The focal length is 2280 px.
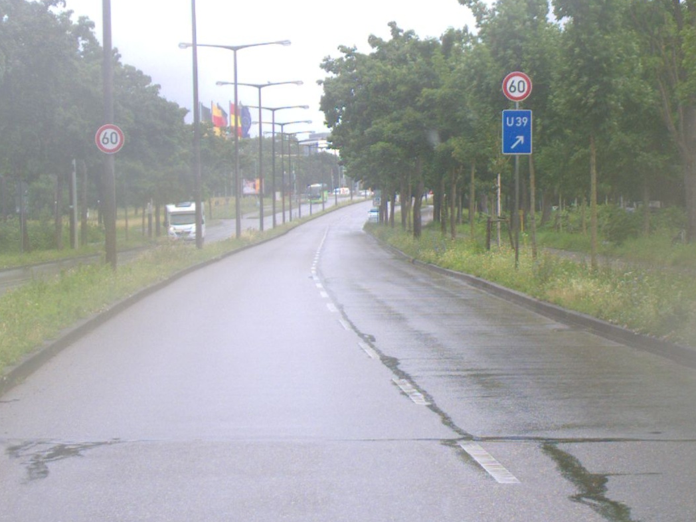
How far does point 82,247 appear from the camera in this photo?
1843 inches

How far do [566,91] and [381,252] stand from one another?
19.1ft

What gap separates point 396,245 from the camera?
154 ft

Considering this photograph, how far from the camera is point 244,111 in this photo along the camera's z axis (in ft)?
154

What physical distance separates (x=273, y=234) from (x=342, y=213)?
152 centimetres

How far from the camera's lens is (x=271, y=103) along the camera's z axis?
4688 centimetres

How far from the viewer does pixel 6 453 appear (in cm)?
1468

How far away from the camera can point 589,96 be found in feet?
134

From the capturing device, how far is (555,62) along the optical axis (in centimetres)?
4918

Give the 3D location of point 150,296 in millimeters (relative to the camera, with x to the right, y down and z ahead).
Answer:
(-3423, 607, 39349)

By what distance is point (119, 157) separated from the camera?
46.7 metres

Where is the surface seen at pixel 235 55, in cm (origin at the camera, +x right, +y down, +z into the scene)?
(-231, -420, 4679)

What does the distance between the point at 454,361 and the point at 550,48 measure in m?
7.19

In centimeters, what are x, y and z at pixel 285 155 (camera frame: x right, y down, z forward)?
(-130, -217, 4696)

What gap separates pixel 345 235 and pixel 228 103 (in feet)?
11.9

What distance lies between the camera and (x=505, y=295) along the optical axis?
4692cm

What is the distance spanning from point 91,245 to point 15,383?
27942 mm

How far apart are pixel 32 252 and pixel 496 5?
38.8 ft
